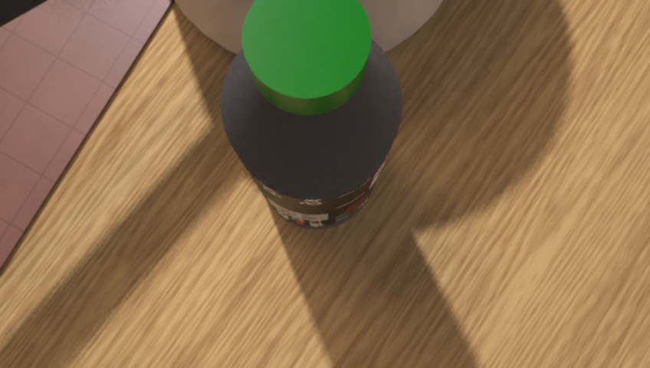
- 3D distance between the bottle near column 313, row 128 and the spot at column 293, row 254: 5 inches
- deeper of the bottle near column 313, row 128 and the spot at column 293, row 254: the spot at column 293, row 254
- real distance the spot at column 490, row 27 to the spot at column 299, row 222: 6 inches
